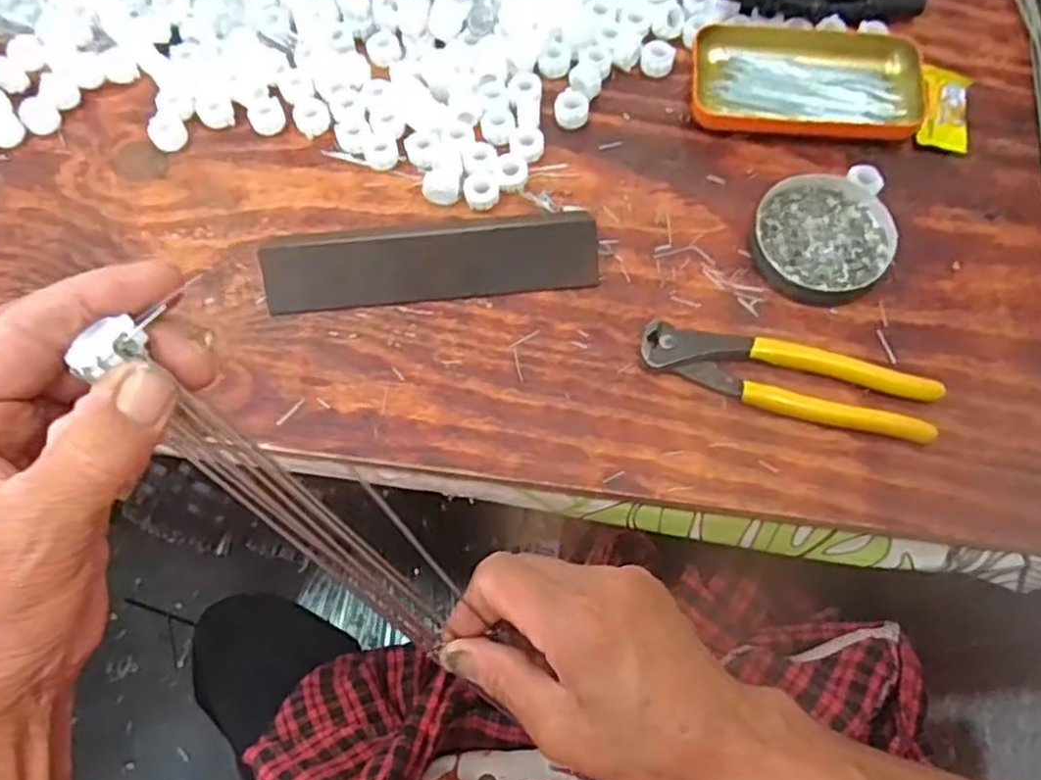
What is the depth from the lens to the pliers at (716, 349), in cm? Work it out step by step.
Opposite edges: (641, 356), (934, 426)
Real size across the line of sight ≈ 17.1 cm
Size in the image = √((934 - 641)² + (426 - 356)²) = 301 px
Focal length ≈ 740 px
Distance from the camera = focal length × real size / size in the image = 740 × 17.1 / 301 = 42.0 cm
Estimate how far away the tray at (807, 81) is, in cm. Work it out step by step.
Opposite edges: (690, 75), (924, 88)
Real size across the line of sight ≈ 15.2 cm
Size in the image = √((924 - 690)² + (88 - 75)²) = 234 px
Distance from the camera = focal length × real size / size in the image = 740 × 15.2 / 234 = 48.1 cm
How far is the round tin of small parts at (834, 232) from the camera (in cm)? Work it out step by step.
Opposite edges: (750, 238), (899, 237)
Real size across the line of sight ≈ 9.0 cm
Size in the image = √((899 - 750)² + (238 - 237)²) = 149 px
Distance from the camera = focal length × real size / size in the image = 740 × 9.0 / 149 = 44.7 cm
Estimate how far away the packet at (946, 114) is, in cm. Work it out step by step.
Opposite edges: (949, 69), (940, 151)
Real size across the line of sight ≈ 5.3 cm
Size in the image = √((949 - 940)² + (151 - 69)²) = 82 px
Distance from the camera = focal length × real size / size in the image = 740 × 5.3 / 82 = 47.8 cm
